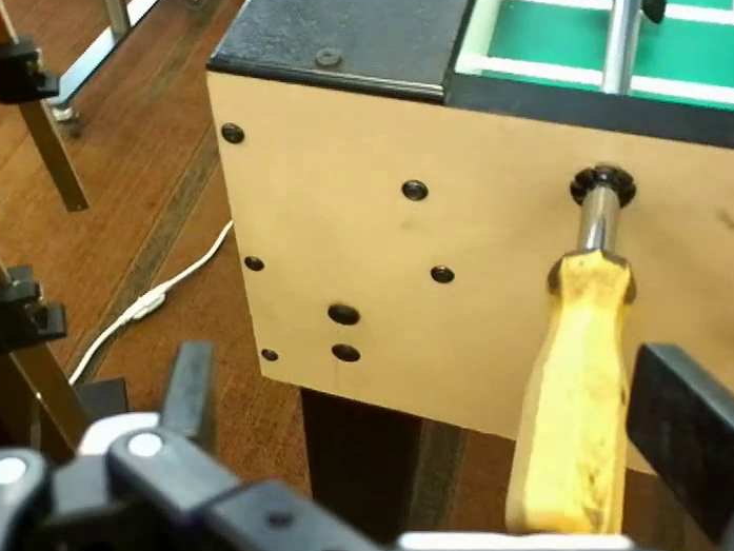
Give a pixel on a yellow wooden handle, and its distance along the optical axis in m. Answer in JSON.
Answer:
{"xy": [575, 408], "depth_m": 0.283}

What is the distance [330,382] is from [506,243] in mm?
224

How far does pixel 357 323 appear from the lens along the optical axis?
52.2 centimetres

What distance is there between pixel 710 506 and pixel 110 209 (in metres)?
1.573

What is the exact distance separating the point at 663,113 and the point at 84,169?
1508 mm

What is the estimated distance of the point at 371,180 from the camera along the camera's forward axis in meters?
0.410

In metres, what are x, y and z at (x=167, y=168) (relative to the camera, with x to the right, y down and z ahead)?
(-0.438, -0.236, 1.660)

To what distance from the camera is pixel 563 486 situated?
26.4 centimetres

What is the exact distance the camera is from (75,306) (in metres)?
1.423

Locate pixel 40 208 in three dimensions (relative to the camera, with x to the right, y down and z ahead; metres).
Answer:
(-0.696, -0.144, 1.581)

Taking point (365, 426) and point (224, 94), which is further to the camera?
point (365, 426)

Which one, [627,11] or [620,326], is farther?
[627,11]

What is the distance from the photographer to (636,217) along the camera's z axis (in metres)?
0.388

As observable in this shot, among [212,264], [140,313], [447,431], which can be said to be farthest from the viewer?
[212,264]

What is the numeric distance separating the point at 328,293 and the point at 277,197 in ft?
0.288

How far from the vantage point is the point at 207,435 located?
13.4 centimetres

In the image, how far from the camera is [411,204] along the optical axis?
41.7 cm

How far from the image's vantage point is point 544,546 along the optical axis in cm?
10.0
